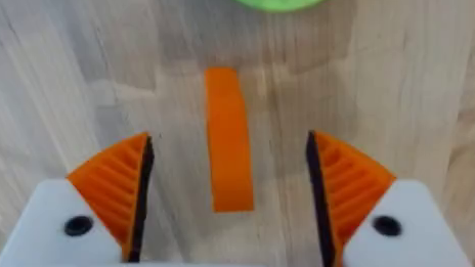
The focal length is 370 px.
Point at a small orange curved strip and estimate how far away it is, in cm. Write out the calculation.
Pixel: (227, 135)
Edges: (207, 141), (248, 137)
Size in the image = sqrt((248 - 207)^2 + (141 - 137)^2) = 41 px
Physical size ≈ 1.9 cm
Depth = focal length * physical size / size in the image = 370 * 1.9 / 41 = 17.1 cm
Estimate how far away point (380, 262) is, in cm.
11.0
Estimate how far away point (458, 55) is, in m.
0.249
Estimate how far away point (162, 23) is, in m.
0.215
